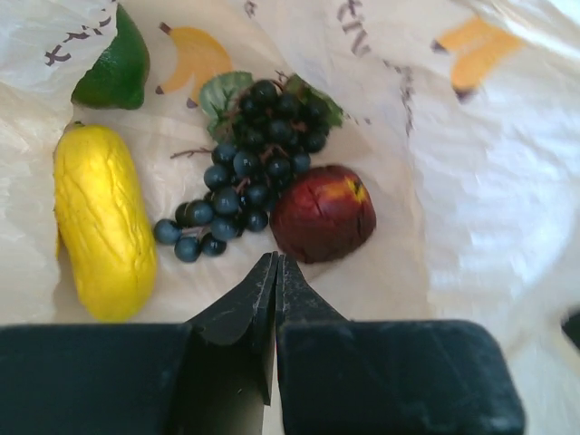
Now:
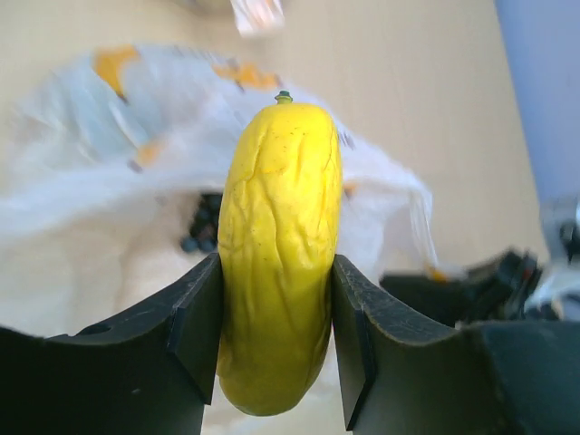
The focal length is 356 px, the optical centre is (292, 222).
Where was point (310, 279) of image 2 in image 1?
moved
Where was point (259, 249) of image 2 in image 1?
moved
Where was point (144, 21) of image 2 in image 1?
out of view
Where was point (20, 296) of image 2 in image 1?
out of view
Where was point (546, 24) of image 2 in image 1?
out of view
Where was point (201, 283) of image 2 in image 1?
on the gripper
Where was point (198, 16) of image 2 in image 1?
out of view
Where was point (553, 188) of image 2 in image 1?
out of view
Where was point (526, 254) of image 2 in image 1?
out of view
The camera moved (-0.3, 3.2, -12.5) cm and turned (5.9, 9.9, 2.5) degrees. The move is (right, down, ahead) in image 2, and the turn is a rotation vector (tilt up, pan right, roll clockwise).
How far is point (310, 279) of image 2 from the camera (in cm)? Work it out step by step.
Match in image 1: it moved, so can't triangulate
Depth ≈ 12.0 cm
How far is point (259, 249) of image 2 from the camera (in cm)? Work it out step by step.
Match in image 1: it moved, so can't triangulate
Depth ≈ 11.9 cm
